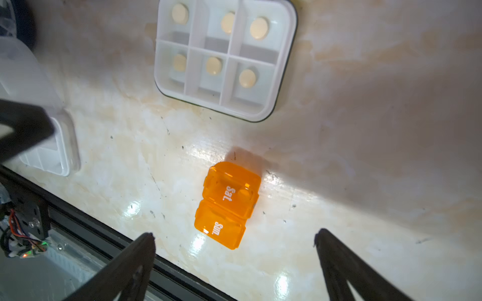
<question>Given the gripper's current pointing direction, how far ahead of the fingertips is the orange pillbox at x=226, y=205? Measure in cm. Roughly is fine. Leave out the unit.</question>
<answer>3</answer>
